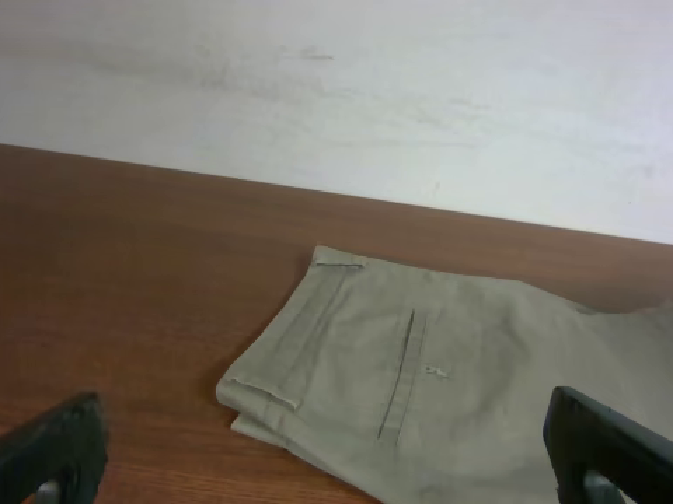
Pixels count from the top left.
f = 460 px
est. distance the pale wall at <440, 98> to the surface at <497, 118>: 76 mm
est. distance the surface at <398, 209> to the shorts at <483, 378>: 296 mm
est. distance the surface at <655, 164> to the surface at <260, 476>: 618 mm
